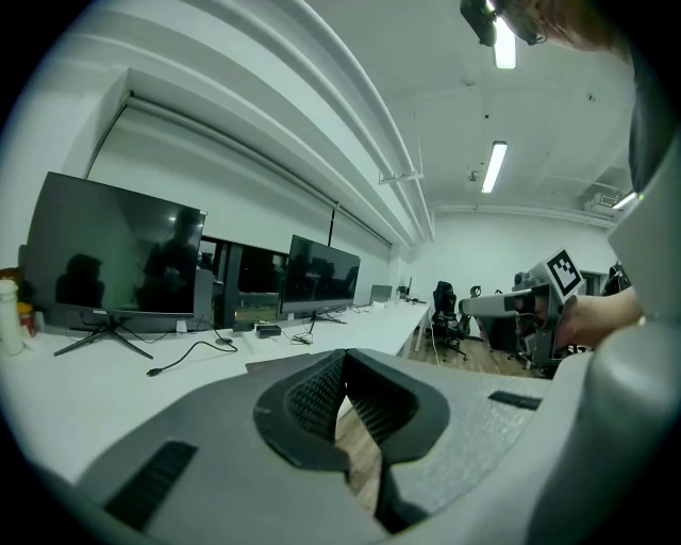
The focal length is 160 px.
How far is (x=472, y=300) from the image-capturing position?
0.18m

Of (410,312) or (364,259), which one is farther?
(364,259)

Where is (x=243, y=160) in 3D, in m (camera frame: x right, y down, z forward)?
(-0.627, -0.702, 0.804)

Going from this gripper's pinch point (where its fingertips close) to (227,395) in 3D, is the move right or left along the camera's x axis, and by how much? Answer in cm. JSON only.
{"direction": "left", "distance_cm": 5.2}

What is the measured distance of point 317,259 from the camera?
2.747 ft

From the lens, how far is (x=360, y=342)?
2.498 ft

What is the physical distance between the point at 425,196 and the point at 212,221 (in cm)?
409.6

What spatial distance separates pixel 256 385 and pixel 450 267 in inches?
155.06

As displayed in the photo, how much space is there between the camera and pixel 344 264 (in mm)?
1036

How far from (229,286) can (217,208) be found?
0.47m

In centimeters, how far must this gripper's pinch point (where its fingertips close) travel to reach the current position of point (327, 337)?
71.4

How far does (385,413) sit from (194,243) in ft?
2.12

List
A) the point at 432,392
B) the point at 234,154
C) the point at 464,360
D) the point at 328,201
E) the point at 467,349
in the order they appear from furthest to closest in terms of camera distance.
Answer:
1. the point at 467,349
2. the point at 464,360
3. the point at 328,201
4. the point at 234,154
5. the point at 432,392

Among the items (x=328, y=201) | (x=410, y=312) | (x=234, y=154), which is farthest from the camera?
(x=410, y=312)

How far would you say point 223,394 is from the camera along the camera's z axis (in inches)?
1.77

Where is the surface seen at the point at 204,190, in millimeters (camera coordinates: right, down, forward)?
(-748, -442, 663)

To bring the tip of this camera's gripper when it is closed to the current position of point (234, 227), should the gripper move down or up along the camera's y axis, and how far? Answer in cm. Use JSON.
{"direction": "up", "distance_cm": 31.6}

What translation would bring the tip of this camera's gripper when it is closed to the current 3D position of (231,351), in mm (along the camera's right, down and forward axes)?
(-391, 227, 348)

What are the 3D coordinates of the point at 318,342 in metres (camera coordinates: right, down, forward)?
(-0.107, 0.326, 0.694)

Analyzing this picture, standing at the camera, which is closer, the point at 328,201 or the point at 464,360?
the point at 328,201

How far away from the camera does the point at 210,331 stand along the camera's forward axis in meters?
0.54

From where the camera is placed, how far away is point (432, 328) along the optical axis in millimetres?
2283

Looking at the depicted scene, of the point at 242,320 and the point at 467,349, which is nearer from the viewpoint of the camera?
the point at 242,320

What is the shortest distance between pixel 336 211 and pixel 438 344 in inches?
114.26

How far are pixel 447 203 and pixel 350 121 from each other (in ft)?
11.28

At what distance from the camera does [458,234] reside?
3.14 metres

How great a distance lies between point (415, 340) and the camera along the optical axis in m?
2.77
